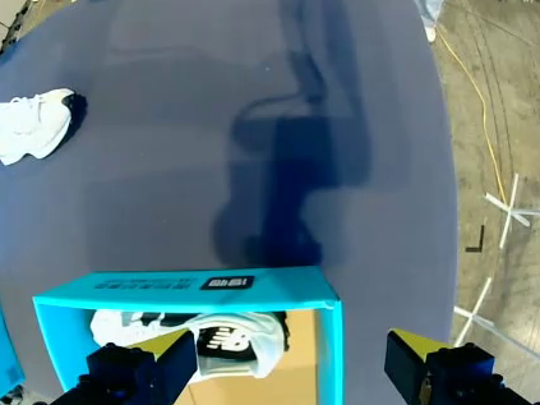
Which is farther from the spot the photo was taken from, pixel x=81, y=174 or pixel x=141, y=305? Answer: Pixel x=81, y=174
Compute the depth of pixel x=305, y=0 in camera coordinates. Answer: 14.4 inches
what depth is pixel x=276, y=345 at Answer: 10.3 inches
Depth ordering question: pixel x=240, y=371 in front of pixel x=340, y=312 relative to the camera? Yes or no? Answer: No
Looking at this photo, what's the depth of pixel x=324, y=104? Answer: 14.2 inches
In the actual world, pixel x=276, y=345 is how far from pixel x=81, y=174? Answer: 15.8 inches
